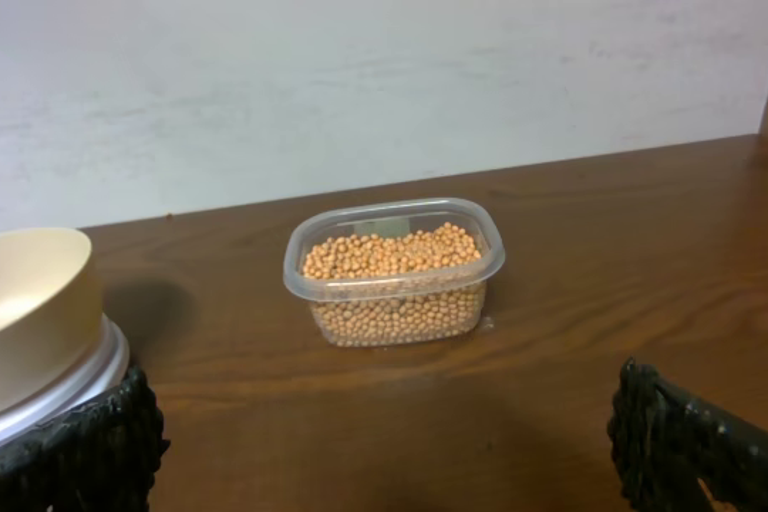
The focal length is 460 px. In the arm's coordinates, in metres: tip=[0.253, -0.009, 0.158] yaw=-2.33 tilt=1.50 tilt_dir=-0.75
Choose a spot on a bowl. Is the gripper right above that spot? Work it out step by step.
Bowl: pixel (14, 289)
Spot straight below the gripper: below the image
Offset right in the image ≈ -0.313 m
Offset up in the image ≈ 0.244 m
Image right, in the arm's axes = (cos(yaw), sin(yaw)) = (cos(-2.33), sin(-2.33)) = (-0.688, -0.725)
Image up, in the arm's axes = (-sin(yaw), cos(yaw)) = (0.725, -0.688)
Move = offset right * image right + offset up * image up = -0.313 * (-0.688, -0.725) + 0.244 * (0.725, -0.688) = (0.392, 0.059) m
Goal = tip + move = (0.253, -0.009) + (0.392, 0.059) = (0.645, 0.050) m
Length of the move = sqrt(0.392^2 + 0.059^2) = 0.396 m
Lined up (within 0.02 m)? 0.396 >= 0.02, so no
